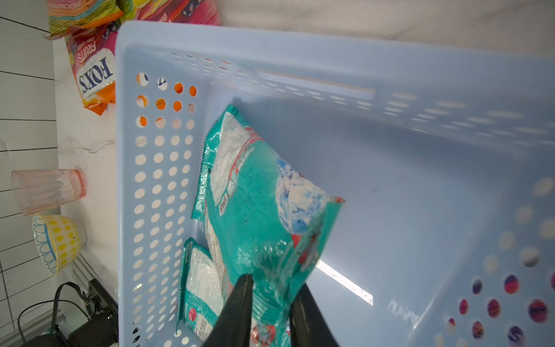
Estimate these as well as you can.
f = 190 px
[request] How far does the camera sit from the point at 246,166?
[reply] ~12.0 centimetres.
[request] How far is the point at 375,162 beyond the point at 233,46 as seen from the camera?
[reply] ~4.5 centimetres.
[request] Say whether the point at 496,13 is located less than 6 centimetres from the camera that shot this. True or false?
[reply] False.
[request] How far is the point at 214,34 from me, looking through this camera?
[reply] ~9.8 centimetres.
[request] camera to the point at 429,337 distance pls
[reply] ~14.0 centimetres.
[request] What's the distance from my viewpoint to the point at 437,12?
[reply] ~11.5 centimetres.
